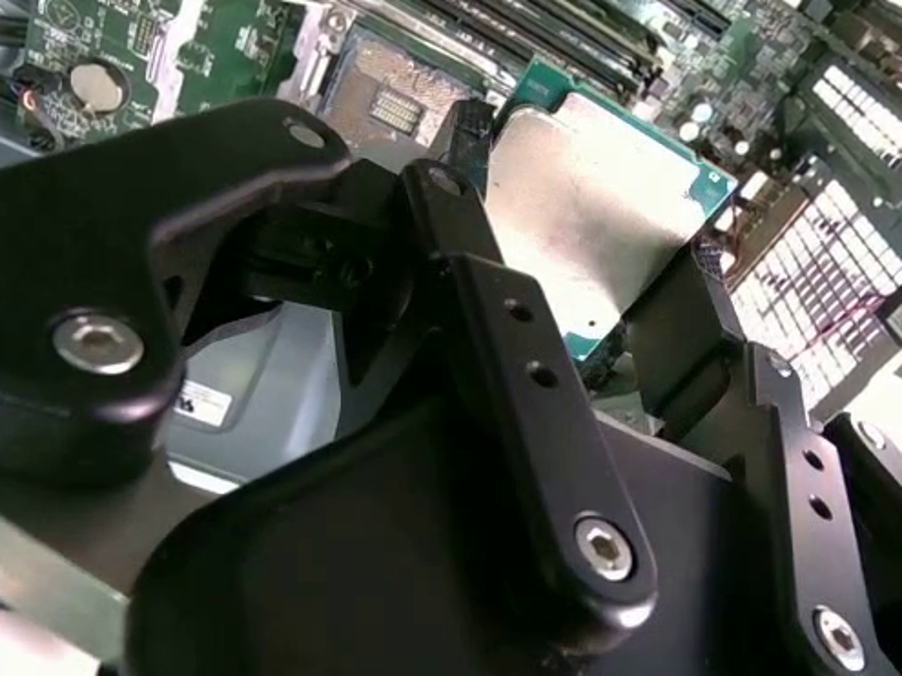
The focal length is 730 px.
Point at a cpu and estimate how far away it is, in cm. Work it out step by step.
Position in the image: (604, 199)
Opposite edges: (498, 129), (657, 271)
Apparent size = sqrt((657 - 498)^2 + (271 - 129)^2) = 213 px
Real size: about 4.5 cm
Depth = focal length * real size / apparent size = 730 * 4.5 / 213 = 15.4 cm
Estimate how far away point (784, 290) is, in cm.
29.0
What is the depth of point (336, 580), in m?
0.062
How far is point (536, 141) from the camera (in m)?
0.138
